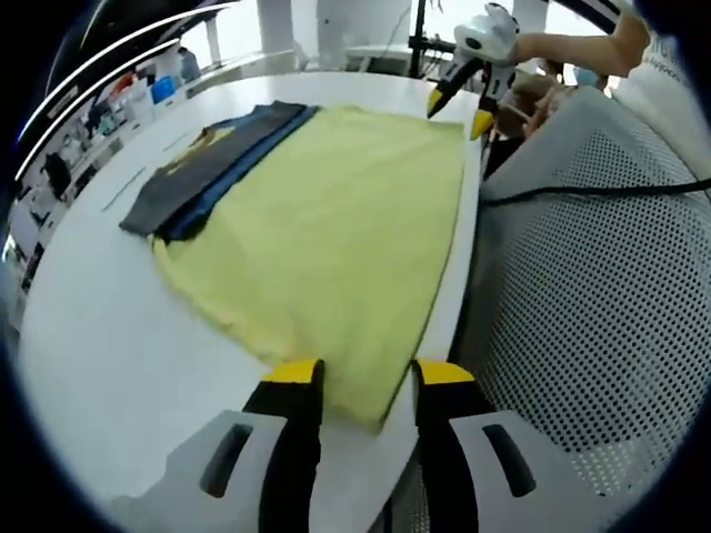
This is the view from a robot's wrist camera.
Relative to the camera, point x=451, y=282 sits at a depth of 15.3 cm.
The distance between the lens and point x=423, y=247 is 16.9 cm.
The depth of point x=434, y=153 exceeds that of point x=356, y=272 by 8.9 cm.
